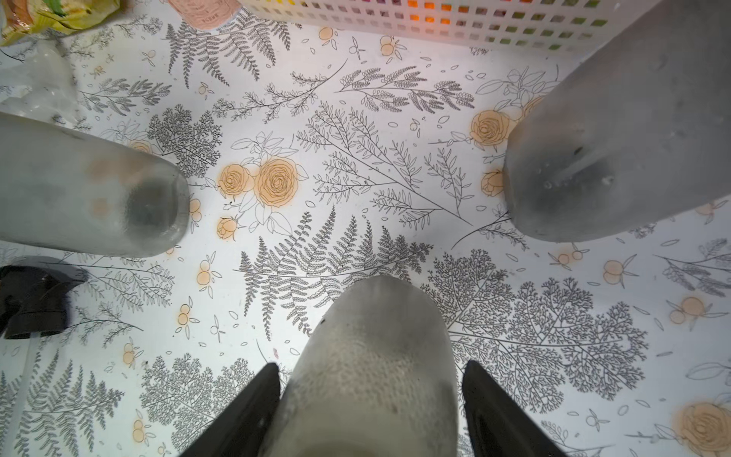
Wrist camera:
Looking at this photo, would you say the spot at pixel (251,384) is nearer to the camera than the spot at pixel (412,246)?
Yep

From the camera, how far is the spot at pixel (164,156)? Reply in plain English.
I'd say 23.8 cm.

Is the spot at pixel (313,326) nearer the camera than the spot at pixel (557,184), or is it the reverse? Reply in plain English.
The spot at pixel (557,184) is closest.

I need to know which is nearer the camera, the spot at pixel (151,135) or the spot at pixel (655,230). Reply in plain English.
The spot at pixel (655,230) is the nearer one.

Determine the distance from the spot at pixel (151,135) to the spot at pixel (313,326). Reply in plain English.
Around 22.9 cm, point to point.

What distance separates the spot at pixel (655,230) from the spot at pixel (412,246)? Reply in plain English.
That's roughly 15.9 cm.

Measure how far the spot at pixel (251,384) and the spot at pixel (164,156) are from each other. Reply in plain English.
Around 24.5 cm.

